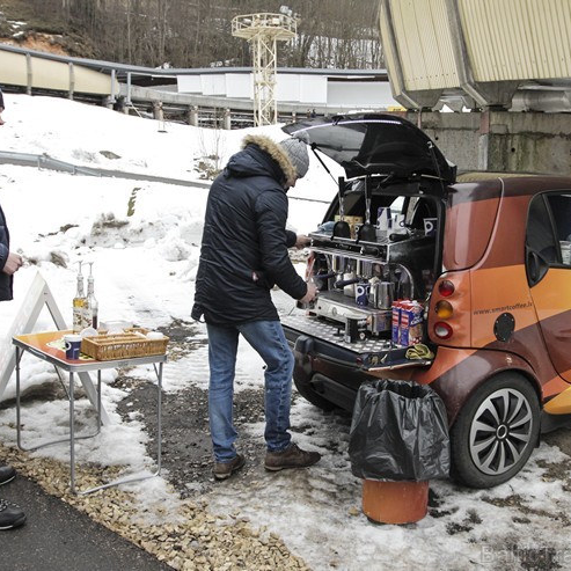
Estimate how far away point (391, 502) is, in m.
3.830
